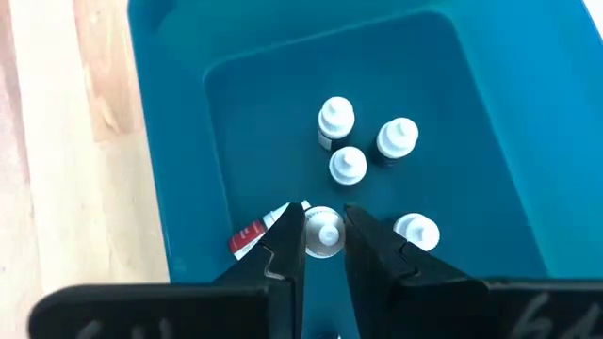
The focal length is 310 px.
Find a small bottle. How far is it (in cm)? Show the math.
Location: (335, 114)
Edges: (317, 124), (352, 124)
Apparent size = 352 - 317 = 35 px
Real size: about 1.7 cm
Depth = focal length * real size / apparent size = 310 * 1.7 / 35 = 15.1 cm
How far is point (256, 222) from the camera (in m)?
0.17
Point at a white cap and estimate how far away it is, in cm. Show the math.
Location: (349, 160)
Edges: (331, 174), (364, 157)
Apparent size = sqrt((364 - 331)^2 + (174 - 157)^2) = 37 px
Real size: about 1.8 cm
Depth = focal length * real size / apparent size = 310 * 1.8 / 37 = 15.1 cm
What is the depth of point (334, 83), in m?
0.19
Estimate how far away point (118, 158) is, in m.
0.19
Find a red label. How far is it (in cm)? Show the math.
Location: (252, 231)
Edges: (230, 246), (263, 224)
Apparent size = sqrt((263 - 230)^2 + (246 - 224)^2) = 40 px
Real size: about 2.2 cm
Depth = focal length * real size / apparent size = 310 * 2.2 / 40 = 17.1 cm
